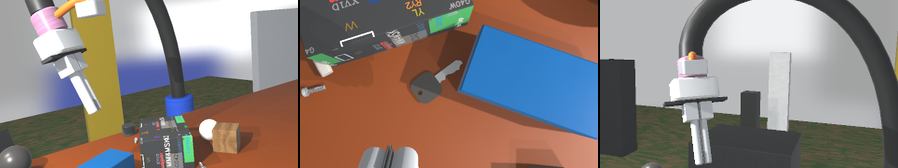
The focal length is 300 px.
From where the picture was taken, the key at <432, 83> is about 10 in away.
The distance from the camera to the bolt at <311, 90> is 10 in.
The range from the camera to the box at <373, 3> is 8 in.
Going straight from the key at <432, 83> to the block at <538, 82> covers 3 in.
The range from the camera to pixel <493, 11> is 10 in.
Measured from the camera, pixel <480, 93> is 9 in away.
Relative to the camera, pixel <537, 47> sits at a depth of 9 in.
